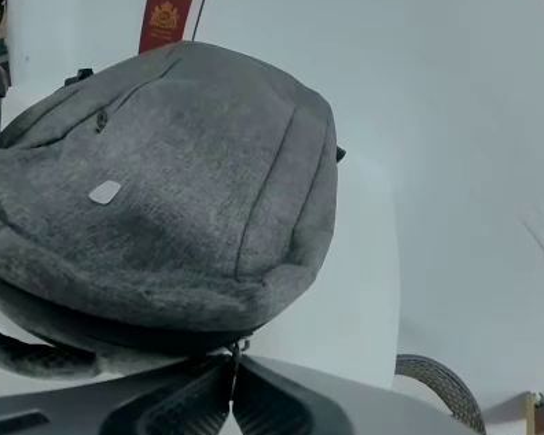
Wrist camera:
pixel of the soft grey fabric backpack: [153, 191]
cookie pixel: no cookie in view
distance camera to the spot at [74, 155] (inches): 4.9
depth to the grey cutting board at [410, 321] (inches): can't see any grey cutting board
